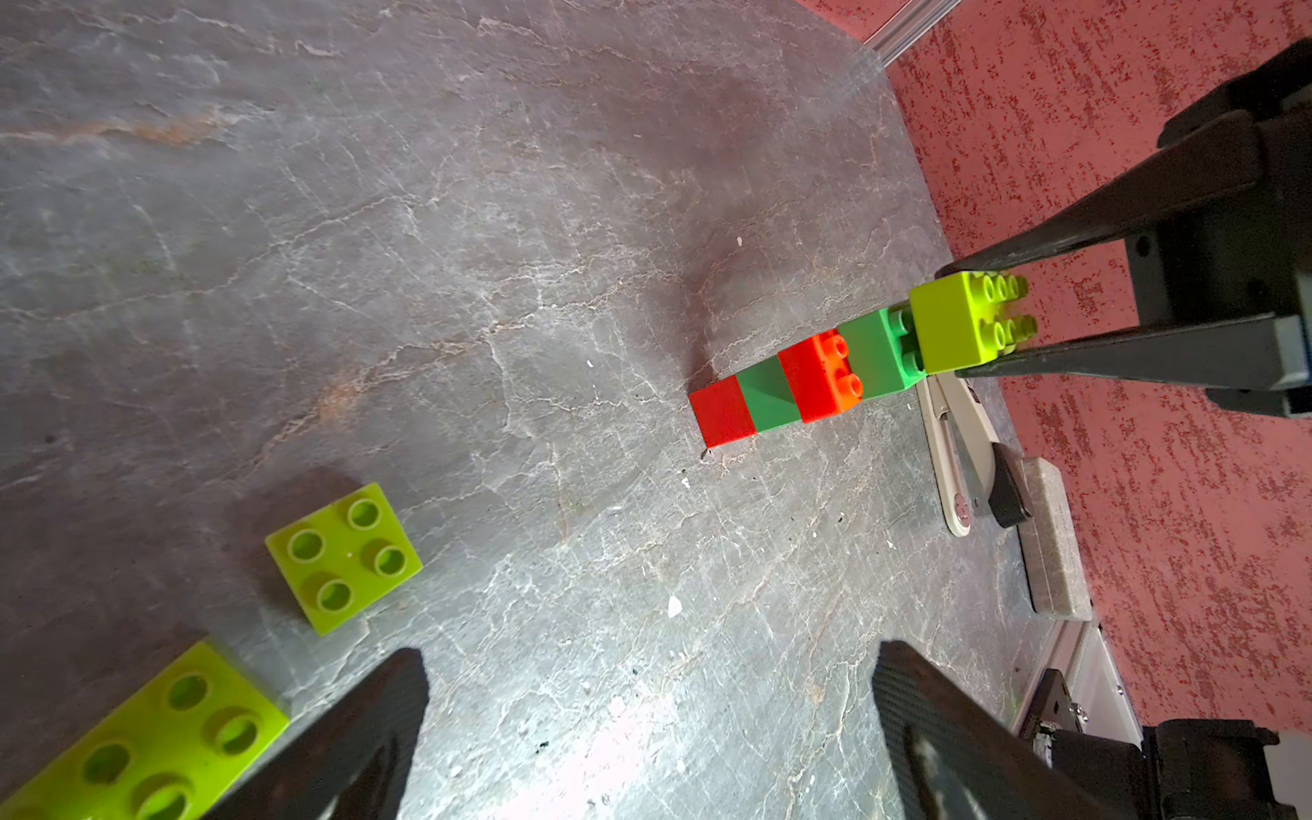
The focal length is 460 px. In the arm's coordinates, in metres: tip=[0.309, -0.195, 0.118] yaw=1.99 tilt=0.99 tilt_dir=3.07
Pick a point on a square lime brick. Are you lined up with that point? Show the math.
Square lime brick: pixel (344, 557)
Where the gripper would land, going straight down: (488, 633)
Offset right in the picture ≈ -0.052 m
Offset up in the picture ≈ 0.022 m
Picture right, in the arm's axes = (cos(yaw), sin(yaw)) = (cos(1.99), sin(1.99)) = (-0.407, 0.913)
Picture up, in the arm's axes = (-sin(yaw), cos(yaw)) = (-0.913, -0.407)
Move = offset right × picture right + offset up × picture up = -0.052 × (-0.407, 0.913) + 0.022 × (-0.913, -0.407) = (0.001, -0.056) m
New position = tip + move = (0.309, -0.195) + (0.001, -0.056) = (0.310, -0.251) m
Distance to move = √(0.001² + (-0.056)²) = 0.056 m
Lined up (within 0.02 m)? 0.056 ≥ 0.02, so no
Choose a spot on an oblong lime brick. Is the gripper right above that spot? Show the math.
Oblong lime brick: pixel (141, 744)
Where the gripper would land, going straight down: (488, 633)
Offset right in the picture ≈ -0.086 m
Offset up in the picture ≈ -0.019 m
Picture right, in the arm's axes = (cos(yaw), sin(yaw)) = (cos(1.99), sin(1.99)) = (-0.407, 0.913)
Picture up, in the arm's axes = (-sin(yaw), cos(yaw)) = (-0.913, -0.407)
Move = offset right × picture right + offset up × picture up = -0.086 × (-0.407, 0.913) + (-0.019) × (-0.913, -0.407) = (0.052, -0.071) m
New position = tip + move = (0.309, -0.195) + (0.052, -0.071) = (0.361, -0.266) m
Distance to move = √(0.052² + (-0.071)²) = 0.088 m
Lined up (within 0.02 m)? 0.088 ≥ 0.02, so no
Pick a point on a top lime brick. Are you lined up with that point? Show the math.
Top lime brick: pixel (956, 322)
Where the gripper would land, going straight down: (488, 633)
Offset right in the picture ≈ 0.112 m
Offset up in the picture ≈ 0.099 m
Picture right, in the arm's axes = (cos(yaw), sin(yaw)) = (cos(1.99), sin(1.99)) = (-0.407, 0.913)
Picture up, in the arm's axes = (-sin(yaw), cos(yaw)) = (-0.913, -0.407)
Move = offset right × picture right + offset up × picture up = 0.112 × (-0.407, 0.913) + 0.099 × (-0.913, -0.407) = (-0.136, 0.062) m
New position = tip + move = (0.309, -0.195) + (-0.136, 0.062) = (0.173, -0.133) m
Distance to move = √((-0.136)² + 0.062²) = 0.149 m
Lined up (within 0.02 m)? 0.149 ≥ 0.02, so no
